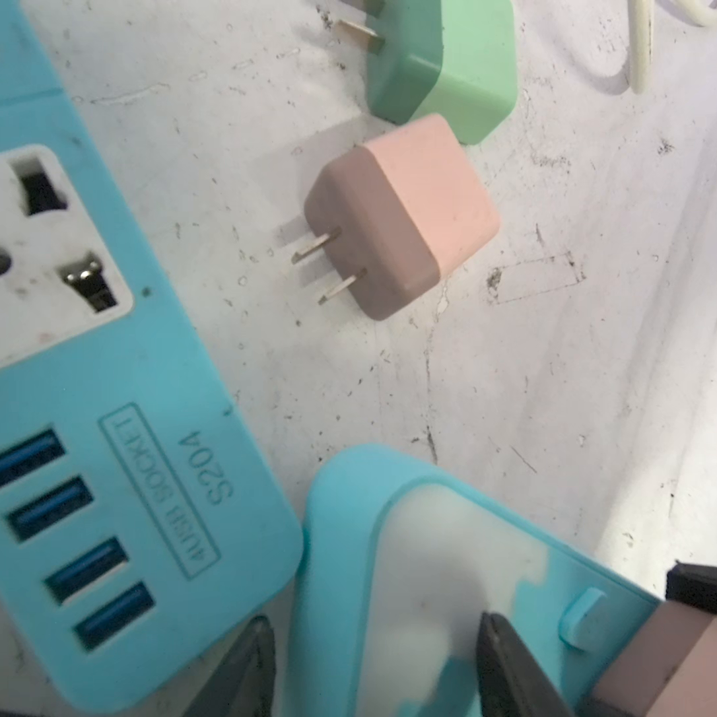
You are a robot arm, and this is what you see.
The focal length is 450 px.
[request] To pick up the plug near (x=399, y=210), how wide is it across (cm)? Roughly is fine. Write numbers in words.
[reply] Five centimetres
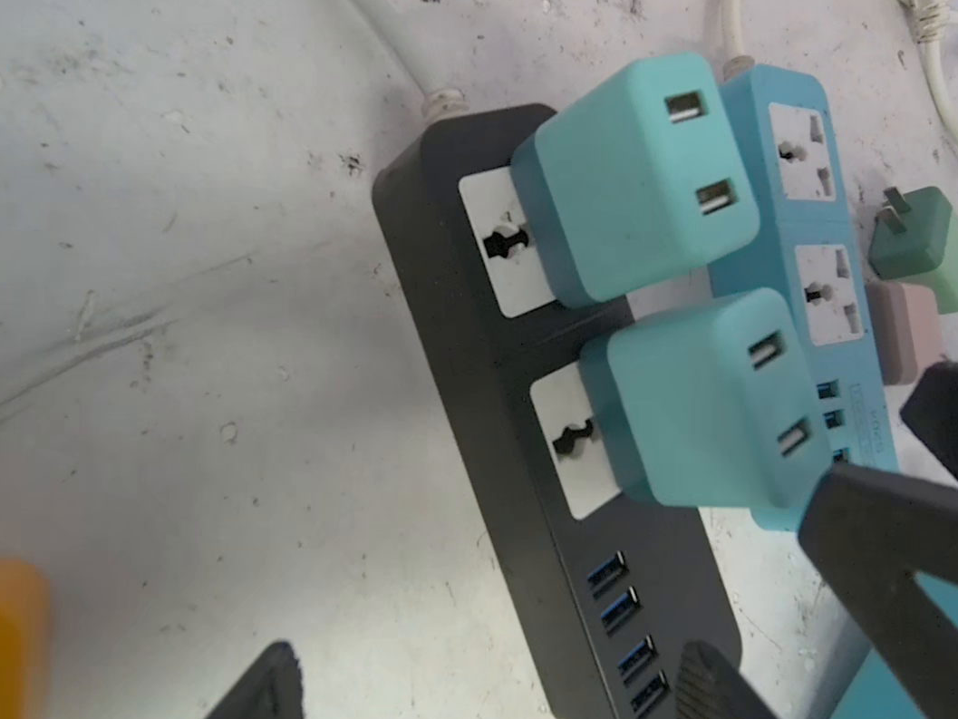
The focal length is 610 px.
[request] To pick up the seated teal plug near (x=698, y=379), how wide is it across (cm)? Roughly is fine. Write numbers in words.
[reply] Five centimetres
